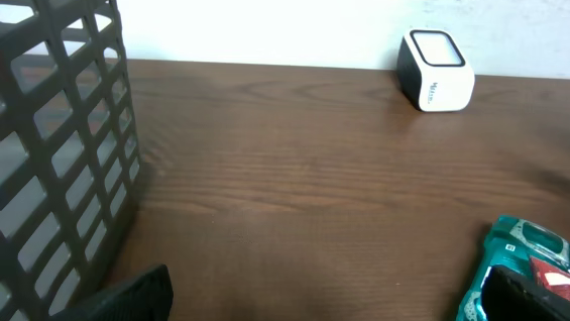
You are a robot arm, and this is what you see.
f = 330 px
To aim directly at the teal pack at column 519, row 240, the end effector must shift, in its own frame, down.
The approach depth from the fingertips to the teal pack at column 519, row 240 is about 135mm.
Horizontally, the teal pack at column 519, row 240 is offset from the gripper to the right.
